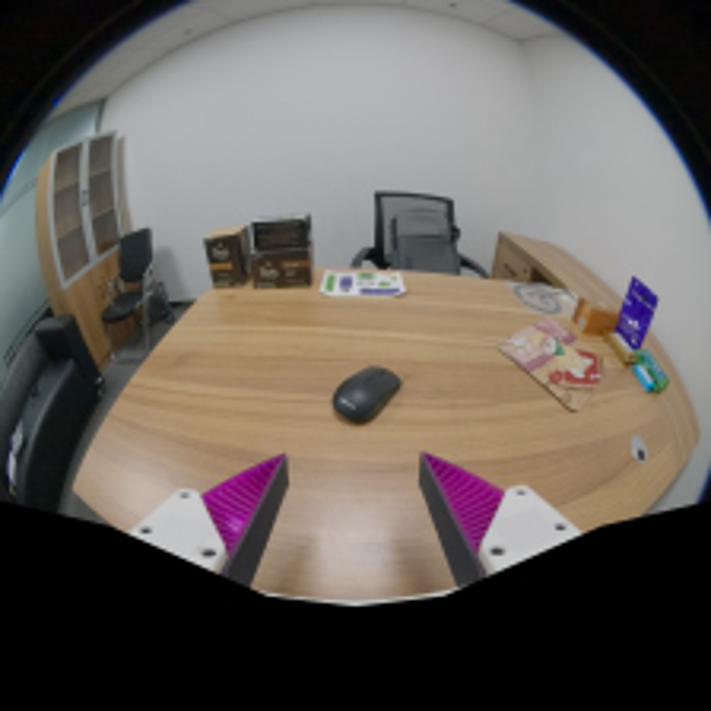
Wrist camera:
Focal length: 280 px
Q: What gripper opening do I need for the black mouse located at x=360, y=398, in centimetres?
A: about 5.4 cm
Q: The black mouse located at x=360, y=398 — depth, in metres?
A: about 0.346 m
